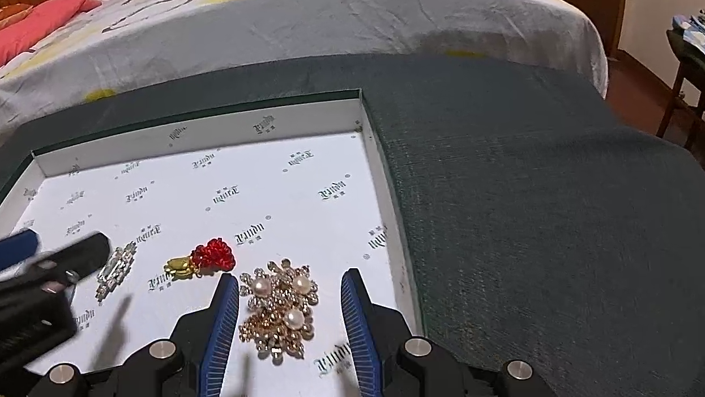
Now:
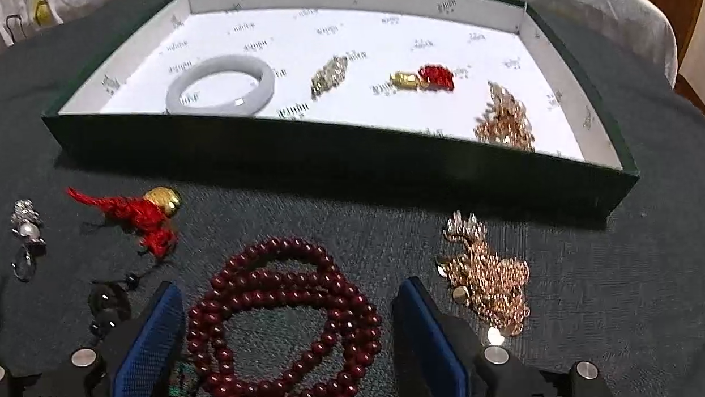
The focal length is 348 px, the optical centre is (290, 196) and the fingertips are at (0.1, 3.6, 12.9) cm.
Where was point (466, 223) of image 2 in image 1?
out of view
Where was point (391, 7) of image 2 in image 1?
[207, 142]
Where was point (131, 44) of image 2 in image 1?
out of view
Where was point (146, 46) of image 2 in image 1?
[4, 229]
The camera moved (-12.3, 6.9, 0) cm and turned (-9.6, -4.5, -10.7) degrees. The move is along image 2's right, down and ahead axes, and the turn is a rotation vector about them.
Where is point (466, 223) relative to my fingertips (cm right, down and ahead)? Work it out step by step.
In image 1: out of view, so can't triangulate
Depth by eye: about 13.7 cm
Right of the camera: about 7.6 cm
Down from the camera: about 1.2 cm
From the fingertips = (right, down, depth) - fingertips = (7.6, 1.2, 13.7) - (0.1, 3.6, 12.9) = (7.5, -2.4, 0.8) cm
Is that point where the fingertips would close? no
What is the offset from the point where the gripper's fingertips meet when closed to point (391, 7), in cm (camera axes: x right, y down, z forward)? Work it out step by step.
In image 1: (207, 142)
Lens distortion: too large to triangulate
Depth by eye: about 26.8 cm
Right of the camera: about 9.0 cm
Down from the camera: about -16.8 cm
From the fingertips = (right, down, depth) - fingertips = (9.0, -16.8, 26.8) - (0.1, 3.6, 12.9) = (8.9, -20.4, 13.9) cm
Is that point where the fingertips would close? no
